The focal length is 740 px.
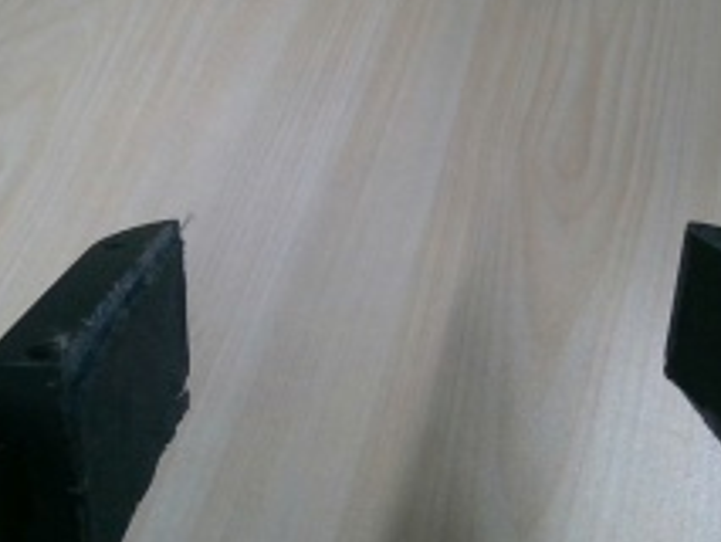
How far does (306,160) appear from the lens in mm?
211

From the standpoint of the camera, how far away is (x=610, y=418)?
0.569 feet

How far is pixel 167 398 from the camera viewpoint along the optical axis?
93 millimetres

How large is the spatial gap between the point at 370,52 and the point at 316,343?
0.327ft

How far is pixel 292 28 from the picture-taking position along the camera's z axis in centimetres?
23.6

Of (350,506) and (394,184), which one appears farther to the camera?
(394,184)

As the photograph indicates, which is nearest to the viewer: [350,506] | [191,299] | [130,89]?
[350,506]

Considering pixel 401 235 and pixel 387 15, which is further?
pixel 387 15

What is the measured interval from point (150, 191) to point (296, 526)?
100mm

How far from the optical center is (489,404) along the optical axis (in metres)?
0.176

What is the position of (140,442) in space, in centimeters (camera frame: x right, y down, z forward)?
(-2.5, 1.9, 8.5)

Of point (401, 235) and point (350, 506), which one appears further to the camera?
point (401, 235)

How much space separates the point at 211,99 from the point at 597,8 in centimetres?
12.9

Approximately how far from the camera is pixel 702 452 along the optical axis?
0.555ft

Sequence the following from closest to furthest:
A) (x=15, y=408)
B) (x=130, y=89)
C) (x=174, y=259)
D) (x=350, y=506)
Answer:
(x=15, y=408) → (x=174, y=259) → (x=350, y=506) → (x=130, y=89)

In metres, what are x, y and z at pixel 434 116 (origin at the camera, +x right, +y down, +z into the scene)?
(0.022, -0.046, 0.217)

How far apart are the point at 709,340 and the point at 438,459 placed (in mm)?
88

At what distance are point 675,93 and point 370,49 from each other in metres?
0.095

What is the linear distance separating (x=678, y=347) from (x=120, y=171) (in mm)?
162

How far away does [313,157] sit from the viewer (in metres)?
0.211

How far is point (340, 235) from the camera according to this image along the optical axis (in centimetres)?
19.9

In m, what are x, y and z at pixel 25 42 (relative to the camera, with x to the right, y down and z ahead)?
(-0.110, -0.075, 0.237)

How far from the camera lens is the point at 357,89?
0.733 feet
